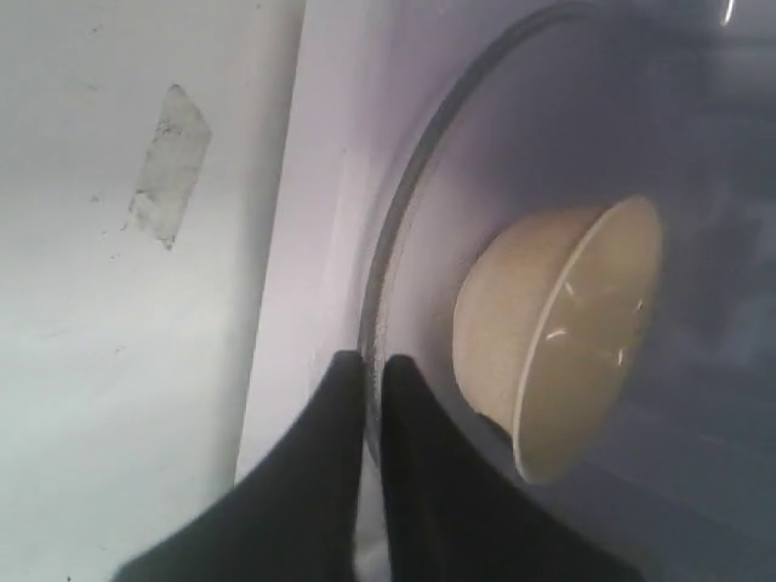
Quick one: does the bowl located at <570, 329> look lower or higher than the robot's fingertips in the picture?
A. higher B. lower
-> A
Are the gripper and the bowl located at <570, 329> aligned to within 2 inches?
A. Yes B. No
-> B
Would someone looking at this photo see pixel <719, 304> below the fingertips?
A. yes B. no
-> B
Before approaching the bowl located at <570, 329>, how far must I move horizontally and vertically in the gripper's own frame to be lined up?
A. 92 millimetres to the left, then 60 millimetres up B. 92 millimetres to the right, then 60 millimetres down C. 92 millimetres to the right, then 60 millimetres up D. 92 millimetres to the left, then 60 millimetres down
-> B
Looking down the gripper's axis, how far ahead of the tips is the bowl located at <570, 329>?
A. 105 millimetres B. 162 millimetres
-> B
